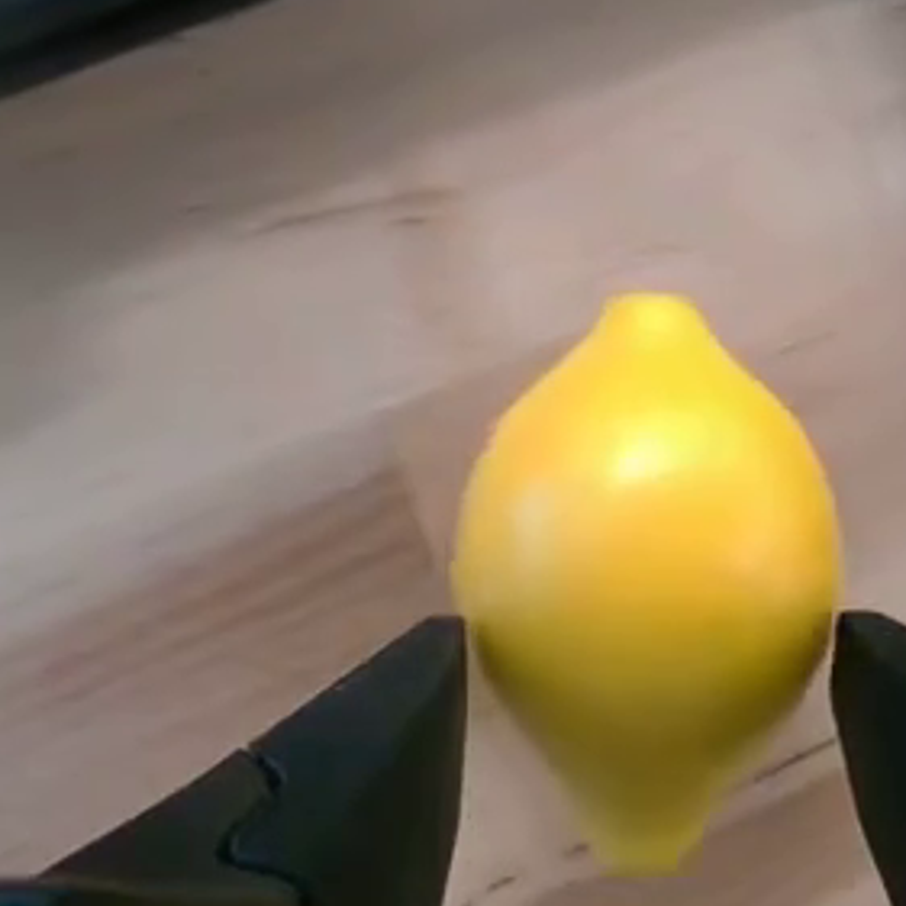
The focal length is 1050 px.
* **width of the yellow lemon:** 4.4cm
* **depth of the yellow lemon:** 10.4cm
